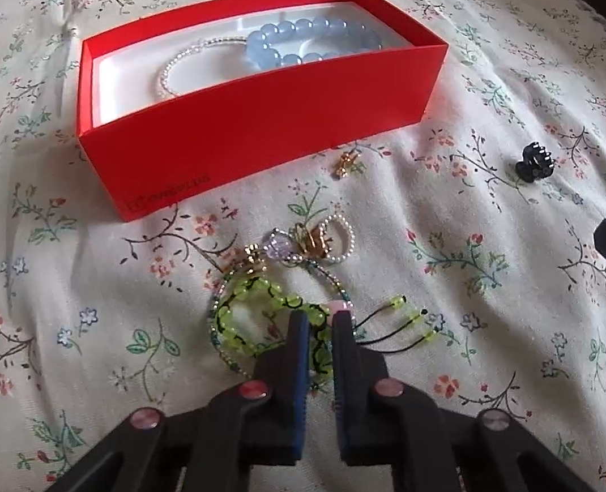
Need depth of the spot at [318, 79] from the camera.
Approx. 0.135 metres
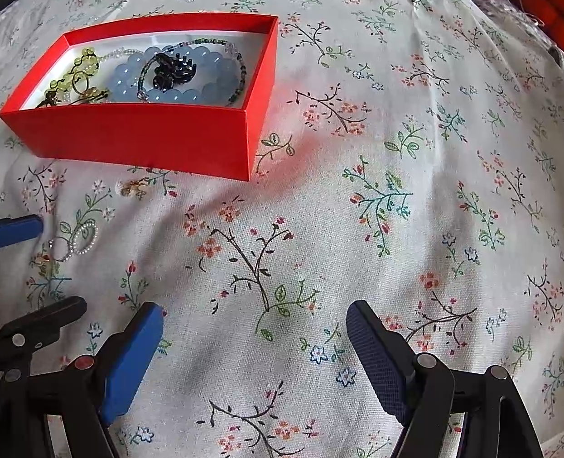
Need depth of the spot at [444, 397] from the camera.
Approx. 0.056 metres
